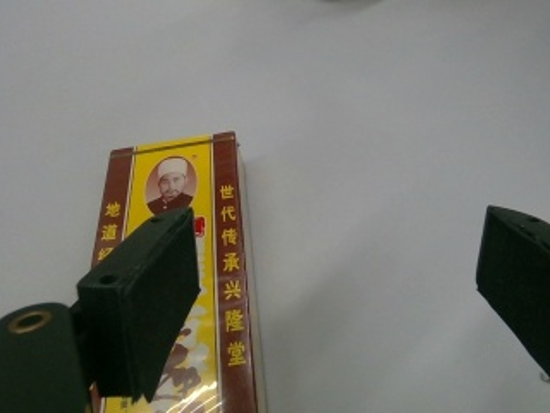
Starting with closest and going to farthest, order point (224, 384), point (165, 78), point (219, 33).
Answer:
point (224, 384)
point (165, 78)
point (219, 33)

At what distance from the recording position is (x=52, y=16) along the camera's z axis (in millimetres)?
297

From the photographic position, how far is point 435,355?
134 millimetres

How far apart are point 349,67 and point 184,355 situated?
0.19m

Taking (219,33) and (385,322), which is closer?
(385,322)

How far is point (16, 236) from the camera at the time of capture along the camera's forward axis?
7.27 inches

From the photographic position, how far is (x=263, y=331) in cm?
14.6

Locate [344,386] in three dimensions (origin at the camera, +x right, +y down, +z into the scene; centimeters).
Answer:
(2.5, 6.5, 13.2)

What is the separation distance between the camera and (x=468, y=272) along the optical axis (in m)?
0.15

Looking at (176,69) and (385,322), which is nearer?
(385,322)

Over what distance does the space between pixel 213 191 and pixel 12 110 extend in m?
0.17

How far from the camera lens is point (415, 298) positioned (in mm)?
146

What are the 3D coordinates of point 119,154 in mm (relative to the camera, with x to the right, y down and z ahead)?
(-71, -24, 175)

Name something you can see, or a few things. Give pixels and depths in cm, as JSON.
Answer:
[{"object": "red-and-yellow box", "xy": [210, 326], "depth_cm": 12.6}]

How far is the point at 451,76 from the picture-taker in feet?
0.71

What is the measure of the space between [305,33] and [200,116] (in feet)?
0.32

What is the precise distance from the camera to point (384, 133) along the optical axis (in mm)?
197
